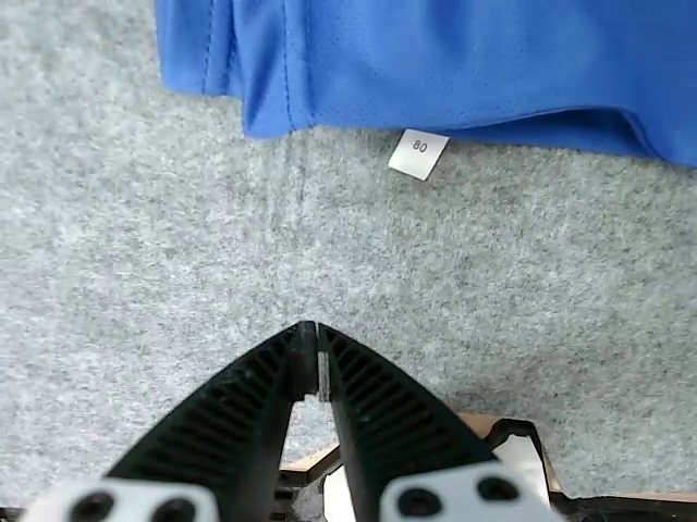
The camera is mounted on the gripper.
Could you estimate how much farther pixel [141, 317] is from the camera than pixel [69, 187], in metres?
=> approx. 0.026 m
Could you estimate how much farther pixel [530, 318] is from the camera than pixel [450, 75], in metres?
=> approx. 0.064 m
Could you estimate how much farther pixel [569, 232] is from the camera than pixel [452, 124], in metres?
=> approx. 0.044 m
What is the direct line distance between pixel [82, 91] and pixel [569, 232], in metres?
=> approx. 0.164 m
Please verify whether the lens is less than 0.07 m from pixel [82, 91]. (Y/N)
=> N
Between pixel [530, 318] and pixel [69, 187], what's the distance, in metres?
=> approx. 0.171 m
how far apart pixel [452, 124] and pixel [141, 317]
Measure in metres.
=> approx. 0.130 m
